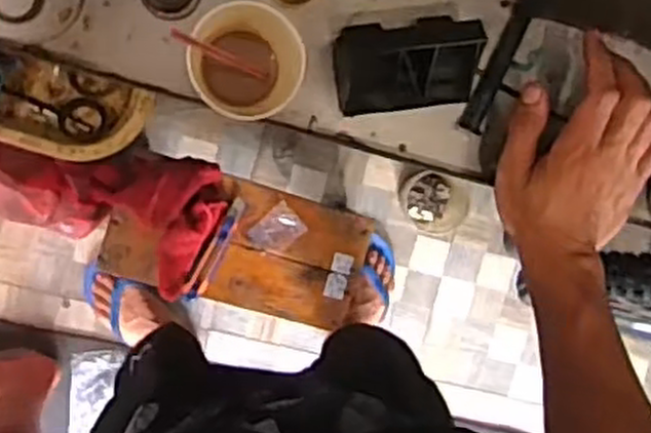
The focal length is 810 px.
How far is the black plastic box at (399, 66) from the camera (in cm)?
57.8
